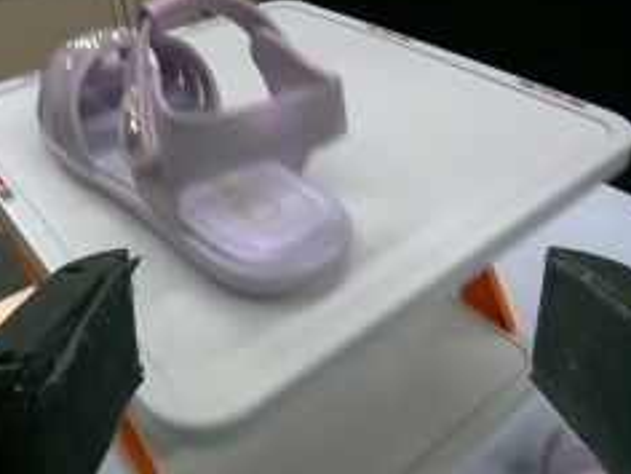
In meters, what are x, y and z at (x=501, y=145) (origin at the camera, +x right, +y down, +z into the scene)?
(0.080, -0.039, 0.256)

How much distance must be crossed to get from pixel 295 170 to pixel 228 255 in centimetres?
5.1

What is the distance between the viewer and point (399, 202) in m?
0.23

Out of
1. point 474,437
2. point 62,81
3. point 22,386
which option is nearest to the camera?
point 22,386

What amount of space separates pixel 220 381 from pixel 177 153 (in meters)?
0.07

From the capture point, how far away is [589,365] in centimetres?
8.4

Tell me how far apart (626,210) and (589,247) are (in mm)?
72

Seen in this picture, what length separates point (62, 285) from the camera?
0.08 m

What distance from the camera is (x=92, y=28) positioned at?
152.2 cm

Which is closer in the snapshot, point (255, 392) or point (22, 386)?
point (22, 386)

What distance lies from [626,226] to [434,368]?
0.784 feet

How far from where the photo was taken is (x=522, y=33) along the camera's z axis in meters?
1.11

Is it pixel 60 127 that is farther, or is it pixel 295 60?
pixel 60 127

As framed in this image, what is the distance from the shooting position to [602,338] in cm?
8.1

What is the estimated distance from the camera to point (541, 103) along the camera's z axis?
28.5cm

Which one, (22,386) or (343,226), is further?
(343,226)

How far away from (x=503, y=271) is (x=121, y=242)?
322mm

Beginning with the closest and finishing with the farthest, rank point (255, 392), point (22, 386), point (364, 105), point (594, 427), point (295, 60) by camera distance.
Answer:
point (22, 386)
point (594, 427)
point (255, 392)
point (295, 60)
point (364, 105)

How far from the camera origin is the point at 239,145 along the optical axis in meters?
0.19

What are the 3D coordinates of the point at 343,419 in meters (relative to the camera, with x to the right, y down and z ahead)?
(0.016, 0.106, 0.337)

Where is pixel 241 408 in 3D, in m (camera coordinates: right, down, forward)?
(-0.020, 0.046, 0.155)

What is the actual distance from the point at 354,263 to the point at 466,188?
6.3 cm

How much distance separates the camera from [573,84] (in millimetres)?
1064
